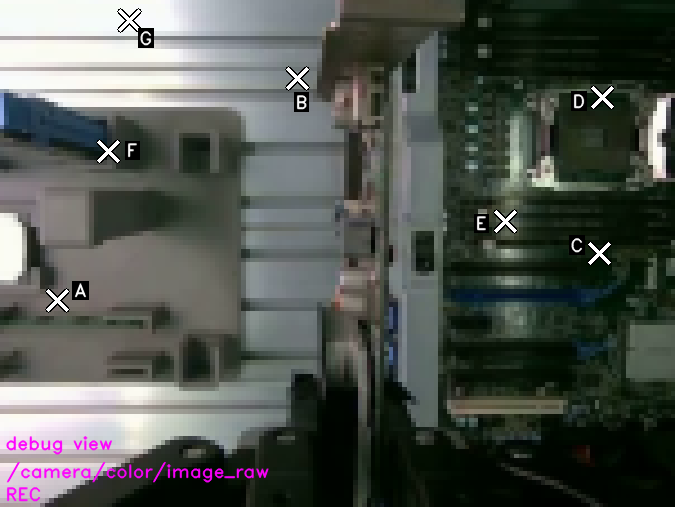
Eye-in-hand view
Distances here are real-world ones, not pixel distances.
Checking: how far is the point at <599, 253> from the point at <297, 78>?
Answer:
From the point at <599, 253> to the point at <297, 78> it is 26.0 cm.
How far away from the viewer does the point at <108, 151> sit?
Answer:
Along the camera's viewing axis, the point at <108, 151> is 36.0 cm out.
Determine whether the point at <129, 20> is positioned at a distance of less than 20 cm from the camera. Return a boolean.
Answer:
False
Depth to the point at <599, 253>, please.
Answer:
From where the picture was taken, the point at <599, 253> is about 40.7 cm away.
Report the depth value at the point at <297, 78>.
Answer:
The range from the camera to the point at <297, 78> is 40.2 cm.
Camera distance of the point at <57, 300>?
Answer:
The point at <57, 300> sits 40.2 cm from the camera.
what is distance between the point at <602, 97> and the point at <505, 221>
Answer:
Measured point to point, the point at <602, 97> and the point at <505, 221> are 11.4 cm apart.
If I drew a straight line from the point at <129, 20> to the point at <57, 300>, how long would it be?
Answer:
The vector from the point at <129, 20> to the point at <57, 300> has a length of 21.6 cm.
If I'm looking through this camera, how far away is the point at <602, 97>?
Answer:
Relative to the camera, the point at <602, 97> sits at a depth of 39.4 cm.
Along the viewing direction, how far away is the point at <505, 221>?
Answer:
The distance from the camera to the point at <505, 221> is 39.9 cm.
